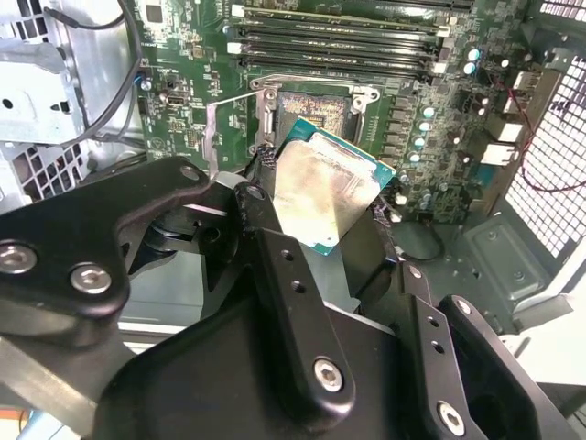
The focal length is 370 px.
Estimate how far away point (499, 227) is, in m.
0.285
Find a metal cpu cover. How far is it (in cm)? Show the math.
Location: (328, 181)
Endpoints: (276, 165), (361, 213)
Apparent size = sqrt((361 - 276)^2 + (213 - 165)^2) = 98 px
Real size ≈ 3.8 cm
Depth = focal length * real size / apparent size = 370 * 3.8 / 98 = 14.3 cm
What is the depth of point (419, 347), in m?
0.079
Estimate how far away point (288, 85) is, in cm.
28.3
